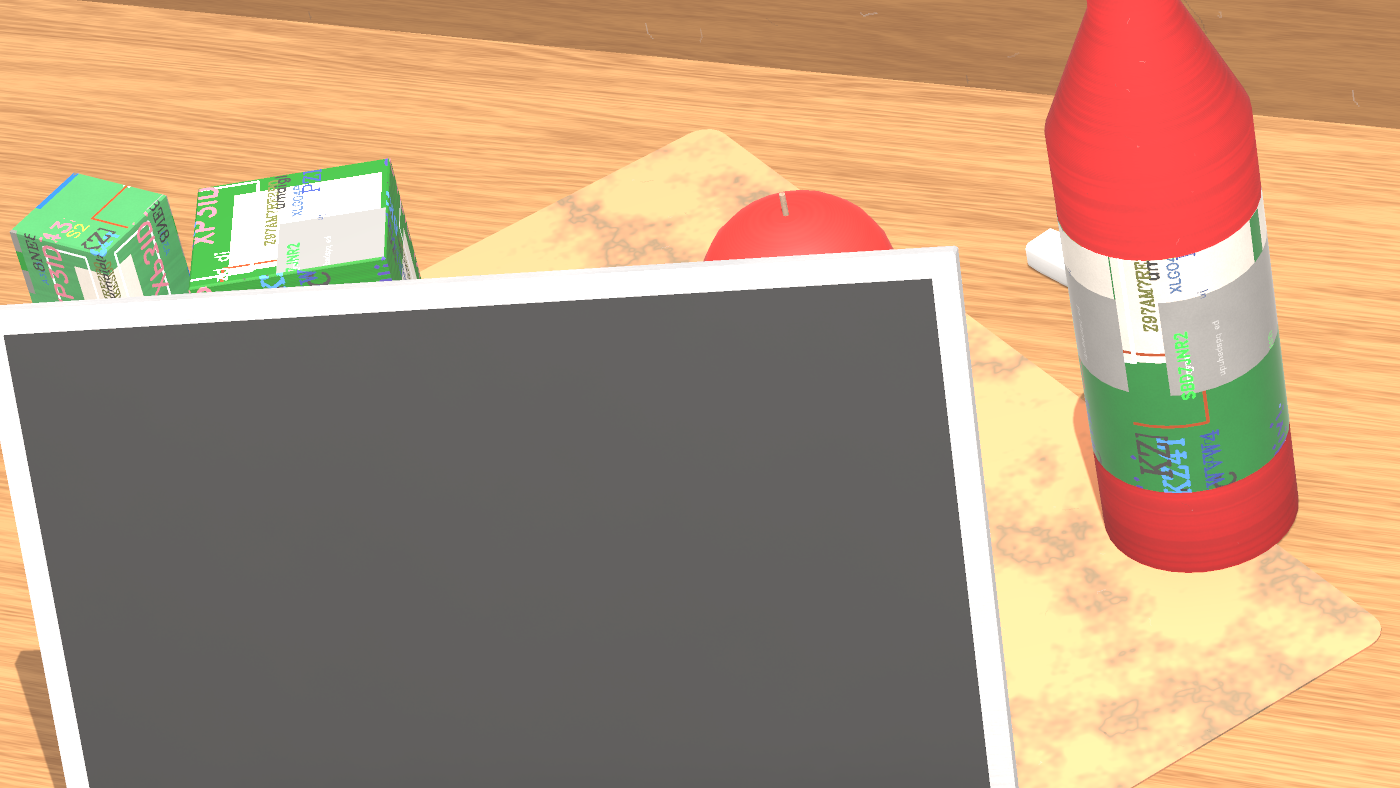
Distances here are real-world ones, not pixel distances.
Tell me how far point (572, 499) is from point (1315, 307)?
1.284 ft

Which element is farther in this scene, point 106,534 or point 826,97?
point 826,97

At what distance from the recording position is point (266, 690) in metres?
1.710

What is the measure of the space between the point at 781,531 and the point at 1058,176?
0.561 ft

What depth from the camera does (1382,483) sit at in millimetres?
1810

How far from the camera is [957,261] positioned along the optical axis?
1.606m

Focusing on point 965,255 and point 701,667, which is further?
point 965,255

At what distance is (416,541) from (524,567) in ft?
0.132

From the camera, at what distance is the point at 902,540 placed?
164.4 centimetres

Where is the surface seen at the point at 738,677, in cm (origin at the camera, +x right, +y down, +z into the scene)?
(1.4, 10.2, 167.5)

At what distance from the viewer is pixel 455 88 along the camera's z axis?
2142mm

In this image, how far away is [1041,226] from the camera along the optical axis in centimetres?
198.0

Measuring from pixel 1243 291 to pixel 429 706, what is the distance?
0.335m

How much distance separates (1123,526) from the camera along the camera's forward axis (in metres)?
1.791

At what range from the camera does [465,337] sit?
5.393ft

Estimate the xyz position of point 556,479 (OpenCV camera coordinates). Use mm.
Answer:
(-51, 30, 1658)

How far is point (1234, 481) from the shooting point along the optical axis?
1.761m

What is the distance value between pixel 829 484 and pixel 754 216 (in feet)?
0.891

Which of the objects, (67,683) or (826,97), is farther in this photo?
(826,97)

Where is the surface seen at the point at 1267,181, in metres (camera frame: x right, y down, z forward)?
(0.241, -0.090, 1.978)

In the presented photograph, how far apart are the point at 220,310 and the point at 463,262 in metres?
0.381
